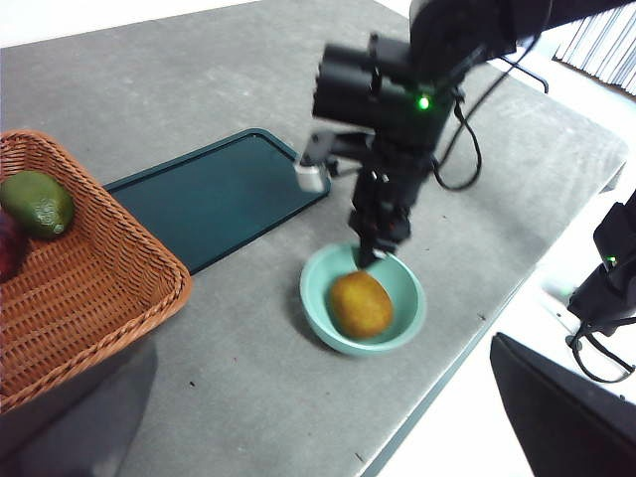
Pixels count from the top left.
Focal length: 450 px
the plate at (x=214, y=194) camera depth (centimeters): 56
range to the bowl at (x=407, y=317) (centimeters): 44
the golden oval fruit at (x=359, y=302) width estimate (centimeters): 6
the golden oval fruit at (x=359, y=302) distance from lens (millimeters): 440
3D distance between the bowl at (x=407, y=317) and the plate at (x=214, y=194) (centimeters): 28
